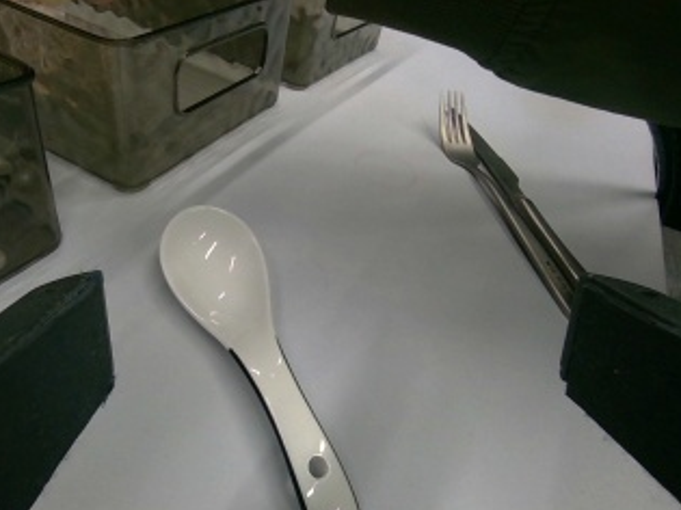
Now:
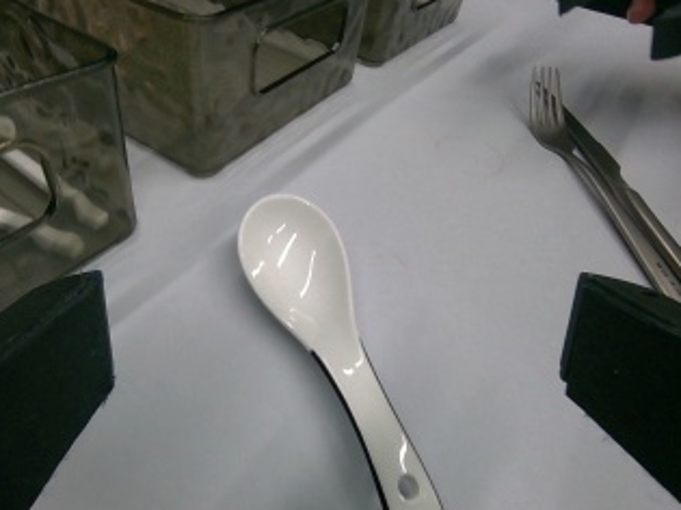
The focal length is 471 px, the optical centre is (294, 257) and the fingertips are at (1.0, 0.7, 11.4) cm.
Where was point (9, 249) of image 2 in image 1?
out of view
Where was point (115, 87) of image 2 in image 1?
[34, 104]
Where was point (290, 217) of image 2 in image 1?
[210, 226]
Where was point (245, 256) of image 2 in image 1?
[167, 263]
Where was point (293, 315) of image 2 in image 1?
[213, 318]
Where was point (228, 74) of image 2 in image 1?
[150, 94]
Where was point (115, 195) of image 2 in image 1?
[39, 209]
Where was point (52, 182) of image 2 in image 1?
out of view
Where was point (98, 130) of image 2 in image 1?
[18, 146]
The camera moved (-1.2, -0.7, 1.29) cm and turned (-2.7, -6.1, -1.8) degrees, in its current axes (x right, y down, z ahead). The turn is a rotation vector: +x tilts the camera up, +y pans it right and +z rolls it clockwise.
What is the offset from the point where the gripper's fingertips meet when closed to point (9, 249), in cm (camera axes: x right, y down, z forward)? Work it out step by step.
Match in image 1: out of view, so can't triangulate
Depth by eye ≈ 15.7 cm
Right of the camera = (x - centre x) * depth / focal length = (9 - 294) * 15.7 / 471 = -9.5 cm
Down from the camera = (y - centre y) * depth / focal length = (249 - 257) * 15.7 / 471 = -0.3 cm
Offset = (right, down, depth) - fingertips = (-9.5, -0.3, 15.7) - (1.0, 0.7, 11.4) = (-10.5, -1.0, 4.3) cm
If I closed now, would that point be between the fingertips? no
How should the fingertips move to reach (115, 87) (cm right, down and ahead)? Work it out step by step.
Match in image 1: (34, 104)
Lens distortion: small, but the shift is too small to rely on once the turn is undone
Depth by eye ≈ 15.9 cm
Right of the camera = (x - centre x) * depth / focal length = (115 - 294) * 15.9 / 471 = -6.0 cm
Down from the camera = (y - centre y) * depth / focal length = (87 - 257) * 15.9 / 471 = -5.7 cm
Offset = (right, down, depth) - fingertips = (-6.0, -5.7, 15.9) - (1.0, 0.7, 11.4) = (-7.0, -6.4, 4.5) cm
If I closed now, would that point be between the fingertips? no
